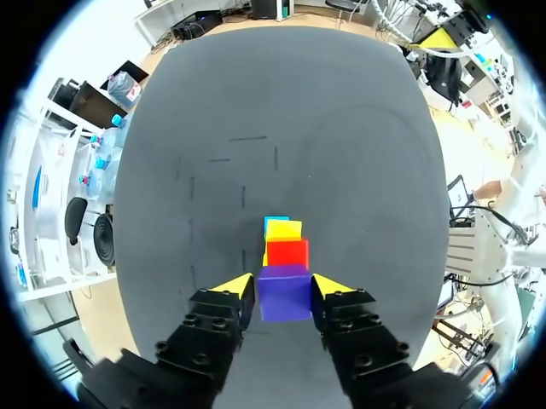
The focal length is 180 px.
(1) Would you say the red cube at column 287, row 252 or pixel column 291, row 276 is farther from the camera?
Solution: The red cube at column 287, row 252.
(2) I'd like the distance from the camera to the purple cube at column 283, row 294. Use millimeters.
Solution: Looks like 94 millimeters.
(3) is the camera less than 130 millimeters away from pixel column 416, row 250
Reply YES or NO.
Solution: NO
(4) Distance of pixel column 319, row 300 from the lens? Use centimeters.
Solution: 7.8 centimeters from the camera.
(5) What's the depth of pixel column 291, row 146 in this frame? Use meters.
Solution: It's roughly 0.254 meters from the lens.
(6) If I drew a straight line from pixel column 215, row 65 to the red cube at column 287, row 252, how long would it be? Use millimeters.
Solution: Just about 399 millimeters.
